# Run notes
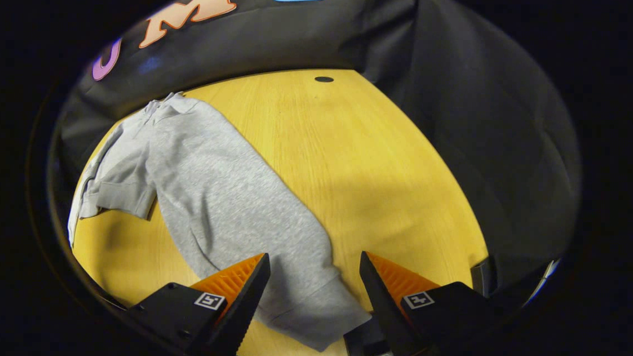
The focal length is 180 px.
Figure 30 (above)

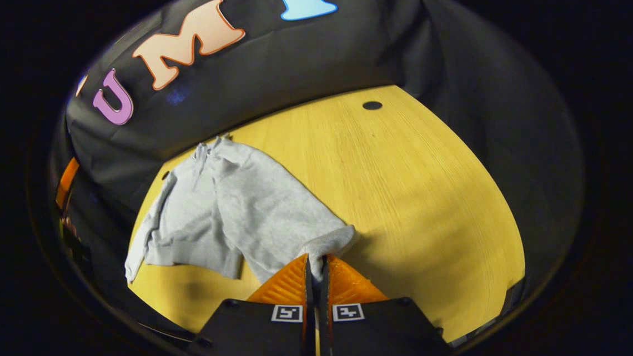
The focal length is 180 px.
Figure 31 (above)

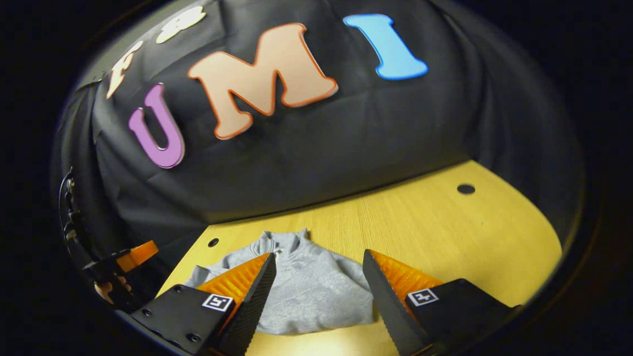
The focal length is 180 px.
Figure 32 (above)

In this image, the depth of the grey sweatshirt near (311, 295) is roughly twenty-five centimetres.
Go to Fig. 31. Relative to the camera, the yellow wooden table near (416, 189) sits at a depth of twenty-five centimetres.
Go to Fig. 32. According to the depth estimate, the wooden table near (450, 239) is twenty-eight centimetres from the camera.
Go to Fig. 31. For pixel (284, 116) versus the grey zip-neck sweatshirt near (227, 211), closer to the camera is the grey zip-neck sweatshirt near (227, 211).
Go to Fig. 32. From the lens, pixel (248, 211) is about fifty-six centimetres away.
